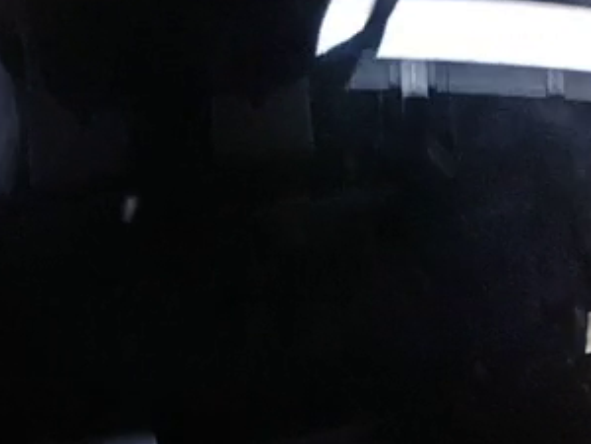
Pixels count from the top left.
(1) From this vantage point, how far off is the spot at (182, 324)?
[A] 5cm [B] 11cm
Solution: B
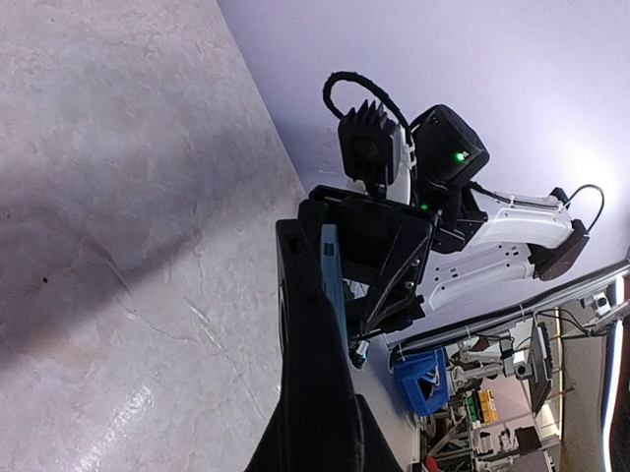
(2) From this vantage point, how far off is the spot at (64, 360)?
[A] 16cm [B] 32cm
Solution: A
